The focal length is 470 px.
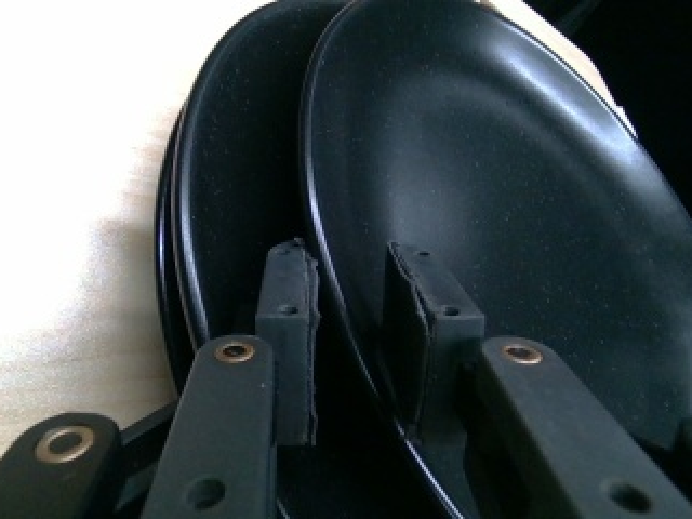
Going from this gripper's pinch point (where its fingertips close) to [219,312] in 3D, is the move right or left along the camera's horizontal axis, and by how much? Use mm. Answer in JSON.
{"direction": "left", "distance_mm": 24}

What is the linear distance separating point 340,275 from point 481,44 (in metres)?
0.154

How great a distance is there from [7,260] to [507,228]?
6.71 inches

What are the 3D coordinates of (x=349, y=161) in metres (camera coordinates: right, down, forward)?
(0.001, -0.030, 0.145)

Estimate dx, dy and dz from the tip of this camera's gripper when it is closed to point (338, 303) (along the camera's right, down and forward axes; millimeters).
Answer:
(-2, 1, -19)

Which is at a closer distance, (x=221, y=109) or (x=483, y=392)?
(x=483, y=392)

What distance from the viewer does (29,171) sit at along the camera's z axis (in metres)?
0.109

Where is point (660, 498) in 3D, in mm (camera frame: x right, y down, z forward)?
(30, 23, 47)

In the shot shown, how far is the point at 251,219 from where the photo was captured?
10.3 centimetres

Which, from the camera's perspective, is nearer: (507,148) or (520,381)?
(520,381)

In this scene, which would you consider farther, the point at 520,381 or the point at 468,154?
the point at 468,154

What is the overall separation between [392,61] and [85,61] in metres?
0.105

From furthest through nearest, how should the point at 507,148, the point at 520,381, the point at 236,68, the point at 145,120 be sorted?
the point at 507,148 → the point at 145,120 → the point at 236,68 → the point at 520,381

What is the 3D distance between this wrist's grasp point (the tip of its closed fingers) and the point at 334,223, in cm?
1.7

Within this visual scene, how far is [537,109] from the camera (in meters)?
0.222

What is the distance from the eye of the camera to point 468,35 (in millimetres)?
201

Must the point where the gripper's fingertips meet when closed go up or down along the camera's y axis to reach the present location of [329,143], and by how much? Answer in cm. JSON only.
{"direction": "up", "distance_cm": 4.0}

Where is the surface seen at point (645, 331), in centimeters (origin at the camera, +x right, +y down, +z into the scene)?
(12.1, 2.9, 19.9)

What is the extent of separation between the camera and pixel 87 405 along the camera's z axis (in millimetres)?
98

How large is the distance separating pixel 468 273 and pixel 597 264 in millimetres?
74

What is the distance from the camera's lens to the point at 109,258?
0.114 metres

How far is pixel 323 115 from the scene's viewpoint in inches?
5.19

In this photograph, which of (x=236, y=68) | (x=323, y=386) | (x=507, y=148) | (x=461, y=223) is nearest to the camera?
(x=323, y=386)

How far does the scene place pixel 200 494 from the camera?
47mm

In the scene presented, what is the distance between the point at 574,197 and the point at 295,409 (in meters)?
0.190

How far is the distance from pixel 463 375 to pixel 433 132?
131 mm

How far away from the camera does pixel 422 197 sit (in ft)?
0.567
